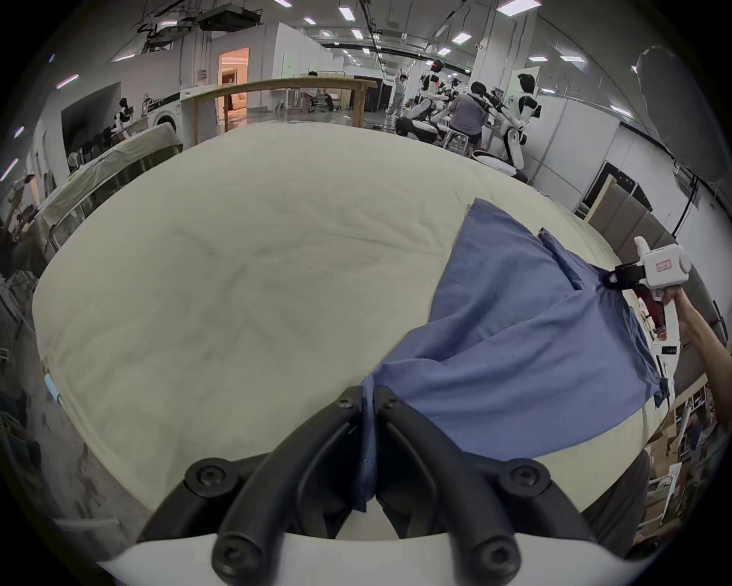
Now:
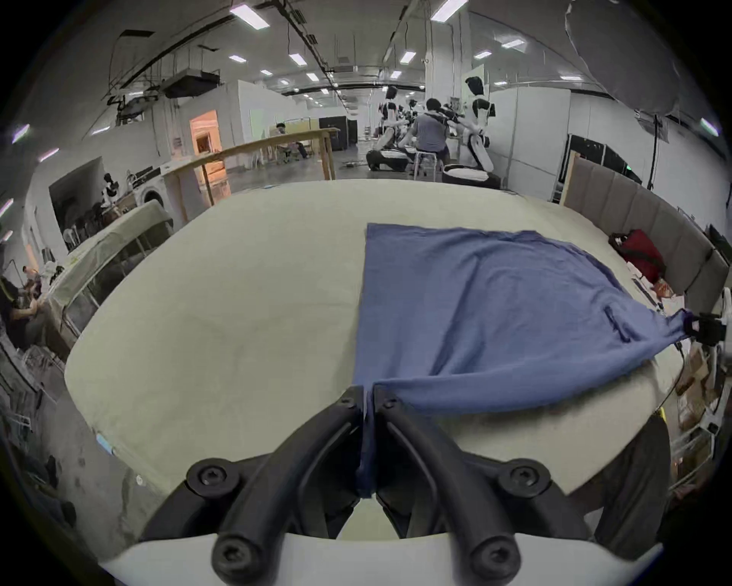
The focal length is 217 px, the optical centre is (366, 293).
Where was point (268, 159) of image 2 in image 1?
[292, 105]
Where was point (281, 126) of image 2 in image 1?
[314, 74]
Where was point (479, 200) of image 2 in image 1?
[515, 189]
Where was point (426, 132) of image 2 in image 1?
[464, 113]
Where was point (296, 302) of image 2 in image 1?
[317, 231]
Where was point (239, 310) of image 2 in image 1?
[239, 229]
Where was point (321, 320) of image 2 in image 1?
[349, 258]
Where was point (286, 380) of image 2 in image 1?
[292, 331]
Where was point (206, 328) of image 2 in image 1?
[191, 246]
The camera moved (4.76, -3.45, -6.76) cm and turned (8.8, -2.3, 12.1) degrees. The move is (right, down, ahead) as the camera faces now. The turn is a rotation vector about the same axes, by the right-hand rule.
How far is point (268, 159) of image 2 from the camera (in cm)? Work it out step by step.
Match in image 1: (292, 105)
Lens distortion: too large to triangulate
Depth by eye ≈ 557.0 cm
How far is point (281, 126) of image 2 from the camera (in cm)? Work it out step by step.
Match in image 1: (314, 74)
Lens distortion: too large to triangulate
Depth by eye ≈ 436.9 cm
